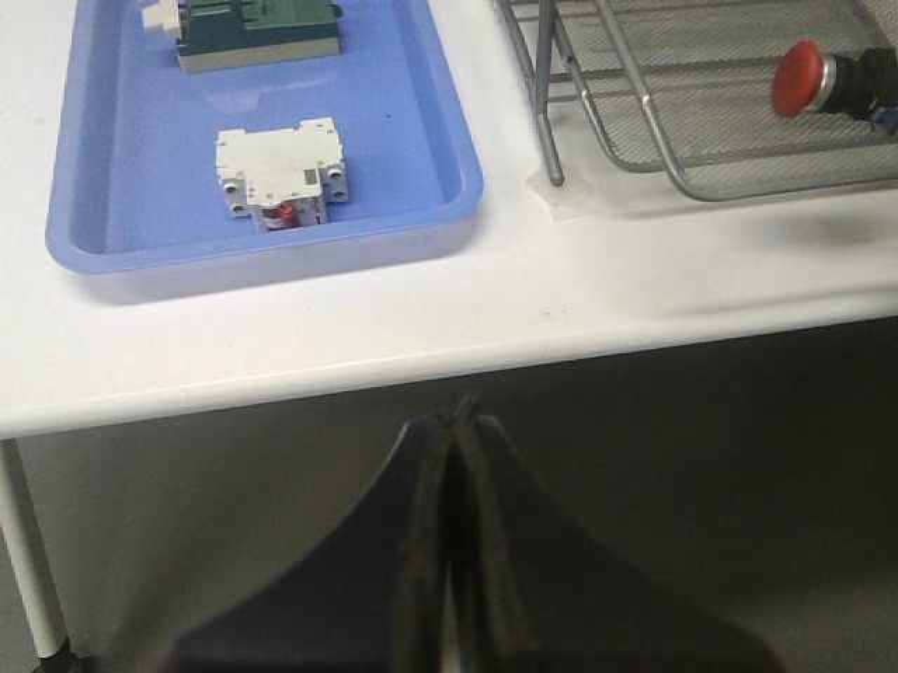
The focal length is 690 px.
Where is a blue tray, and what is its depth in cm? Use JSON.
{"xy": [135, 199], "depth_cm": 44.8}
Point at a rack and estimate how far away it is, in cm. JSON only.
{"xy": [668, 76], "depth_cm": 51.1}
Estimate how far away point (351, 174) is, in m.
0.466
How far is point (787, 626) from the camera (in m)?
0.979
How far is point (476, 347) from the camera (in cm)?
39.7
